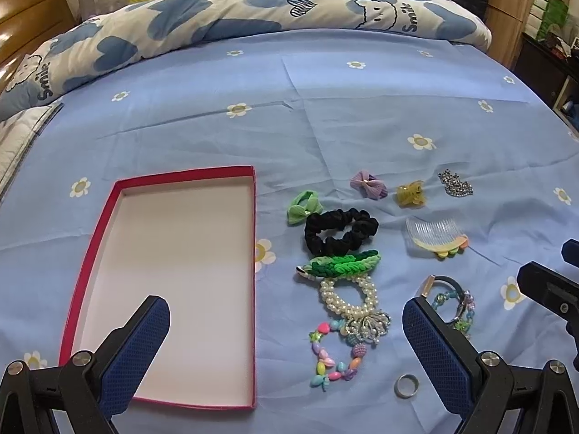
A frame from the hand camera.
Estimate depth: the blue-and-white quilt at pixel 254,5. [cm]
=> about 66.5 cm
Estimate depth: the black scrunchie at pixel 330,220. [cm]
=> about 31.1 cm
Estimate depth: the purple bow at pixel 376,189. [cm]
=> about 34.6 cm
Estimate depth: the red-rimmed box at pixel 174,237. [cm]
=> about 32.6 cm
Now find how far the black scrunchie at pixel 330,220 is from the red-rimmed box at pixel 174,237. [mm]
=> about 189 mm
